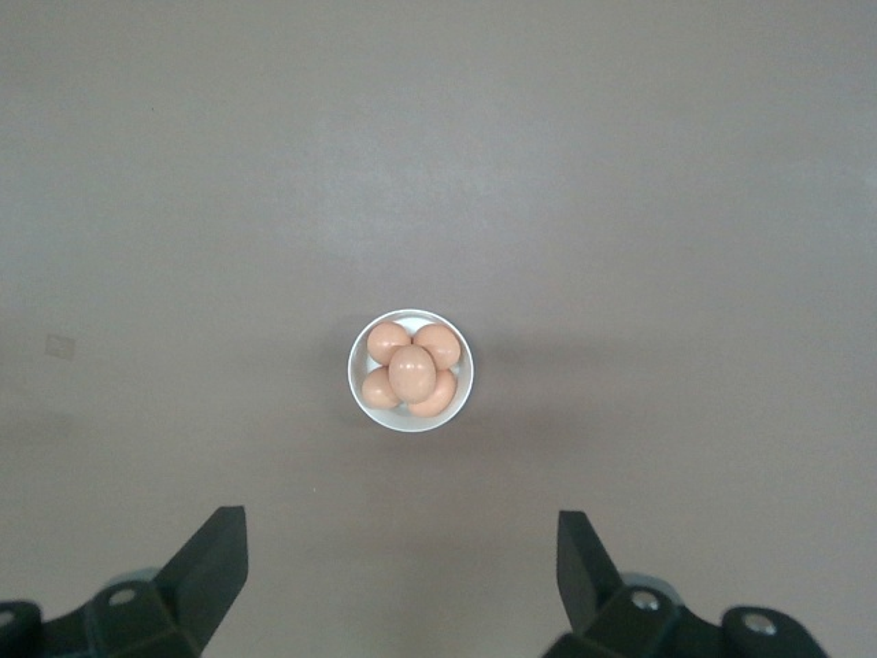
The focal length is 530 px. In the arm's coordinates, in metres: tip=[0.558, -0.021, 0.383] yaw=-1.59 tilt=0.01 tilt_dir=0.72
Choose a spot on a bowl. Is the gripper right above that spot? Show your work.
Bowl: at (413, 372)
Spot straight below the gripper: (429, 357)
Error right in the picture ≈ -0.014 m
Error up in the picture ≈ -0.012 m
Picture right, in the arm's axes = (cos(yaw), sin(yaw)) = (cos(-1.59), sin(-1.59)) = (-0.019, -1.000)
Picture up, in the arm's axes = (-sin(yaw), cos(yaw)) = (1.000, -0.019)
Move = error right × picture right + error up × picture up = -0.014 × (-0.019, -1.000) + (-0.012) × (1.000, -0.019) = (-0.012, 0.014) m
Target = tip + move = (0.558, -0.021) + (-0.012, 0.014) = (0.546, -0.007) m
Length of the move = √((-0.012)² + 0.014²) = 0.018 m
Lined up (within 0.02 m)? 0.018 < 0.02, so yes
